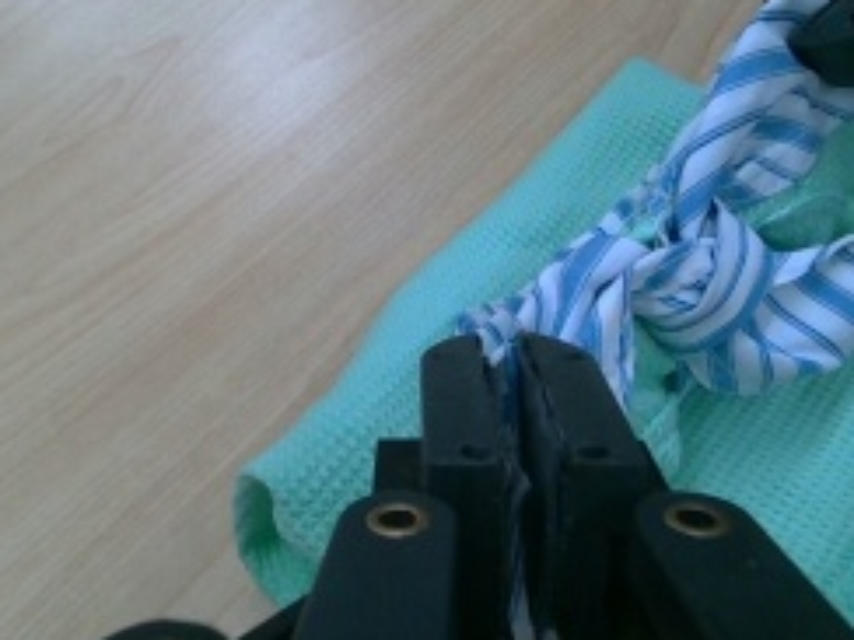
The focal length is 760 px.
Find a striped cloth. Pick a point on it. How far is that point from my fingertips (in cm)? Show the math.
Where the fingertips would meet: pixel (488, 407), depth: about 11.4 cm
Striped cloth: pixel (754, 313), depth: about 12.2 cm
Ahead = object depth - fingertip depth = 12.2 - 11.4 = 0.8 cm
Right of the fingertips: about 4.4 cm
Down from the fingertips: about -1.5 cm
Distance = sqrt(ahead^2 + right^2 + down^2) = sqrt(0.8^2 + 4.4^2 + (-1.5)^2) = 4.7 cm
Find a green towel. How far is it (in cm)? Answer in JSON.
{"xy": [848, 452], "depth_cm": 16.0}
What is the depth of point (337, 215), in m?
0.218
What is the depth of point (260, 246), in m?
0.216
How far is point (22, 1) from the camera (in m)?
0.294
